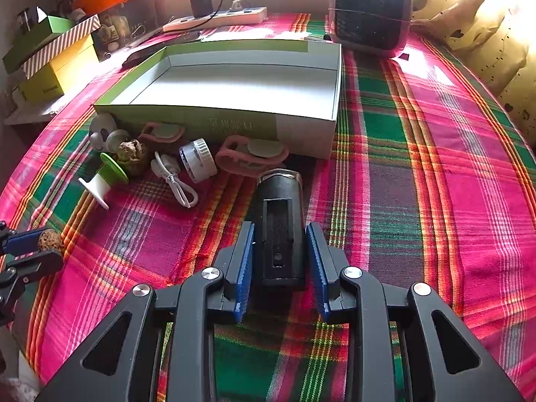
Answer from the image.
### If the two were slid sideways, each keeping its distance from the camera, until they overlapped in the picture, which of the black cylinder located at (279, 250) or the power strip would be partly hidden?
the power strip

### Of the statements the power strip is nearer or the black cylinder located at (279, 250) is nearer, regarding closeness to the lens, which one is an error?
the power strip is nearer

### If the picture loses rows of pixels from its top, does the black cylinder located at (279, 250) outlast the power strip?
yes

